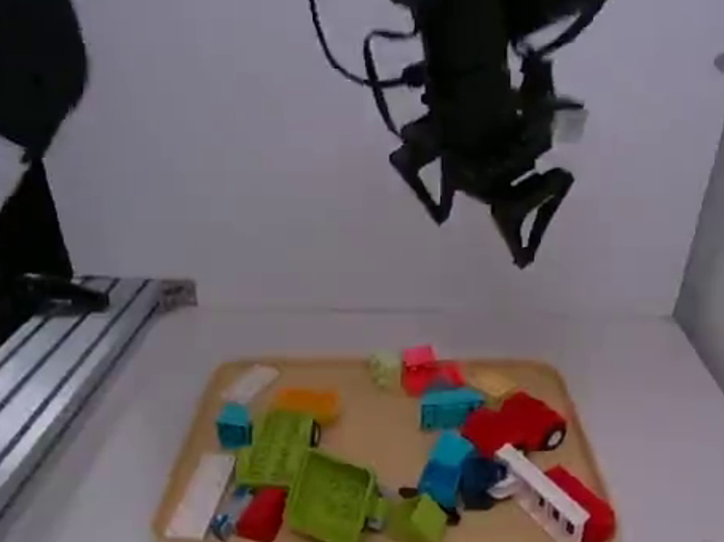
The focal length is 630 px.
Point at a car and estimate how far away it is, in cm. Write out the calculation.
Pixel: (525, 424)
Edges: (461, 429), (564, 418)
Size in the image = sqrt((564 - 461)^2 + (429 - 418)^2) = 104 px
Actual size ≈ 9.9 cm
Depth = focal length * actual size / size in the image = 630 * 9.9 / 104 = 60.0 cm
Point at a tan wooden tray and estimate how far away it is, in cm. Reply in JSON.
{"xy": [377, 435], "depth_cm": 61.0}
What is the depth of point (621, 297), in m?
0.810
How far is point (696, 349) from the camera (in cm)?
79.1
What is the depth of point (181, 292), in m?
0.827
